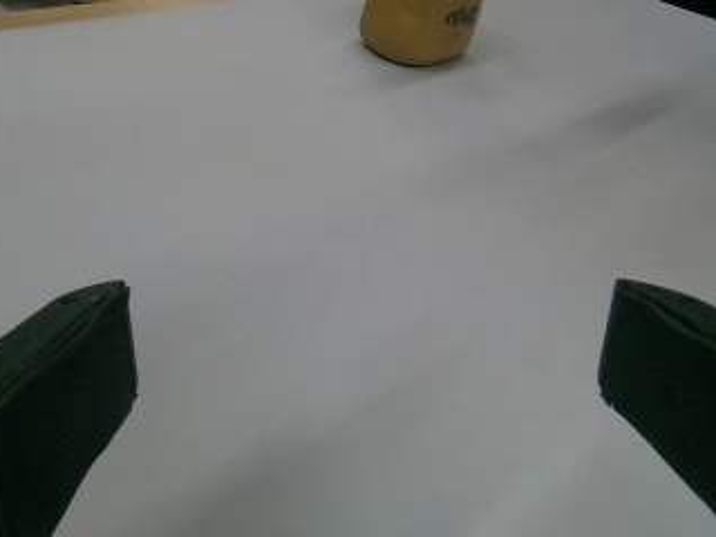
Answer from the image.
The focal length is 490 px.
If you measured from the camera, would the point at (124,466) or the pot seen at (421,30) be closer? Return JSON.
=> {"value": "point at (124,466)"}
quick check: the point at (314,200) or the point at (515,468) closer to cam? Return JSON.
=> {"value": "point at (515,468)"}
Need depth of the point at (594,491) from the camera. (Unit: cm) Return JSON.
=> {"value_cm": 14.6}
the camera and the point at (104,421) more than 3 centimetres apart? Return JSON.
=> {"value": true}
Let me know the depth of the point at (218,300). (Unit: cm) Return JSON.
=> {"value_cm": 17.2}
